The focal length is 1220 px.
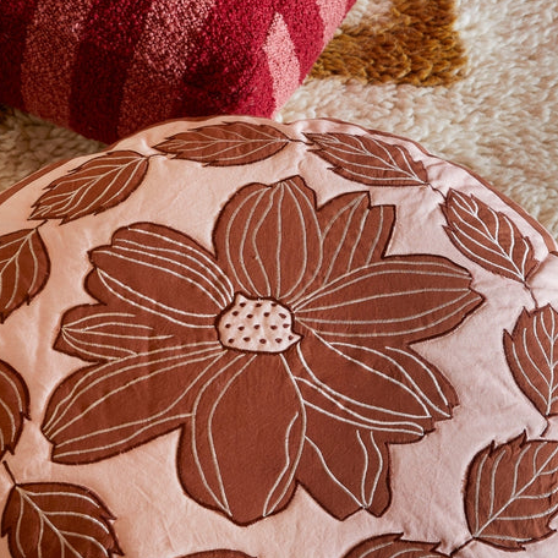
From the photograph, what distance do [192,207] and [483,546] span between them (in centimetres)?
33

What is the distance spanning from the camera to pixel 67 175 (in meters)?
0.99

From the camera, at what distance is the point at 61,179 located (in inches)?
38.7

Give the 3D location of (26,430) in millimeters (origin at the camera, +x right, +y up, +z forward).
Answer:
(-174, -104, 830)

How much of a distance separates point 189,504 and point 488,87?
838 millimetres

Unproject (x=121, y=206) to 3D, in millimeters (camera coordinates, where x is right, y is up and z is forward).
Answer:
(-121, 55, 936)

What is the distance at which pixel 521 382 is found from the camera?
2.86ft

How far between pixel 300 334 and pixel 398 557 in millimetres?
177

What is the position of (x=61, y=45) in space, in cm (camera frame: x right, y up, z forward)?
(-20, 21, 113)

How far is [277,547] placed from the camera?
785mm

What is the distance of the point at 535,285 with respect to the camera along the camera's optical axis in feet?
3.07

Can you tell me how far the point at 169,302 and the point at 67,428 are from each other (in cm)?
12

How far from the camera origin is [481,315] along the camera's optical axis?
891mm

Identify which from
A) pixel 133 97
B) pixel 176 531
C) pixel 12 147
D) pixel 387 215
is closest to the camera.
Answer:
pixel 176 531

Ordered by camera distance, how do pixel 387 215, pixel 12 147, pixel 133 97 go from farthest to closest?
pixel 12 147 > pixel 133 97 > pixel 387 215

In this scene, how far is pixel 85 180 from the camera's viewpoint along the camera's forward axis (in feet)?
3.17

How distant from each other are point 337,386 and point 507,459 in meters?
0.13

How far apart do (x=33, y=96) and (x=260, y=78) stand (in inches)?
9.4

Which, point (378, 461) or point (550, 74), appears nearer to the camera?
point (378, 461)

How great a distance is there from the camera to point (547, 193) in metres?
1.39

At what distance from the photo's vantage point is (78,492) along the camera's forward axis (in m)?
0.80

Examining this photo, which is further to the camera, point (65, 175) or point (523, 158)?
point (523, 158)

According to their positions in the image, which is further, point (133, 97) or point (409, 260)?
point (133, 97)
